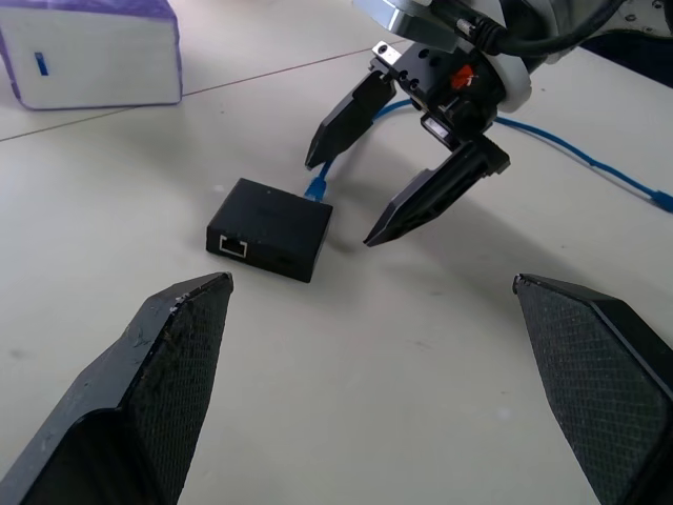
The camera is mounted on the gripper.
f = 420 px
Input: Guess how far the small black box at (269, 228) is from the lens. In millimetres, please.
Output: Approximately 207 millimetres.
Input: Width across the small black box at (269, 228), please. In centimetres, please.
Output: roughly 5.4 centimetres
